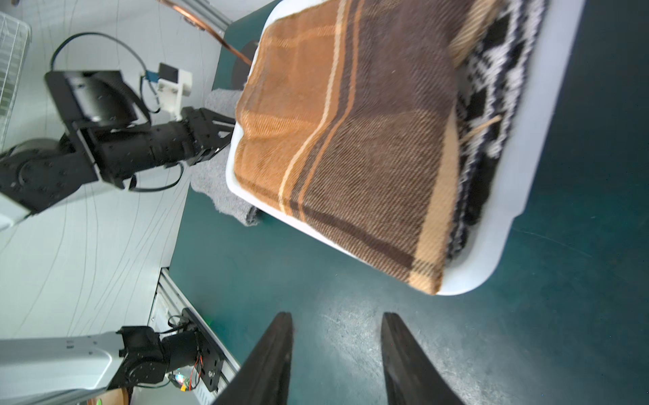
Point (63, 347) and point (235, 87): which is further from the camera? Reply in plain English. That's point (235, 87).
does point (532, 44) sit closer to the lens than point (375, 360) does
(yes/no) Yes
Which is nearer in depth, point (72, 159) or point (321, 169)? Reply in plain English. Point (321, 169) is in front.
